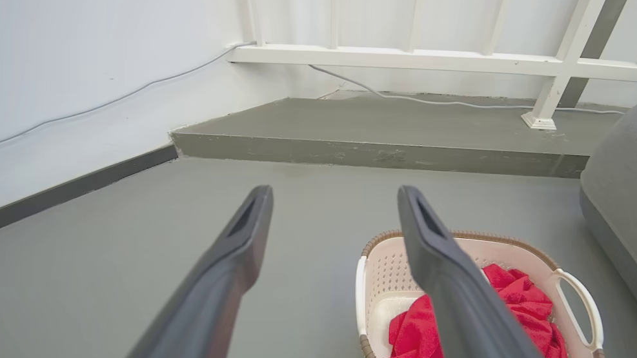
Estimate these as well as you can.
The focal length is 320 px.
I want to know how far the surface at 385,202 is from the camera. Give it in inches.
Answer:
29.1 in.
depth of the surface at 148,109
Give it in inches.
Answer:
30.5 in.
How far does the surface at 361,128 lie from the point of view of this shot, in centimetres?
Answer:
85.8 cm.
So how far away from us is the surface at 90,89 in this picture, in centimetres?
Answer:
67.6 cm.
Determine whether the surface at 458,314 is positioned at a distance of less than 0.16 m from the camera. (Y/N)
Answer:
Y.
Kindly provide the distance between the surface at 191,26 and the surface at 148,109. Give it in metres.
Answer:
0.225 m.
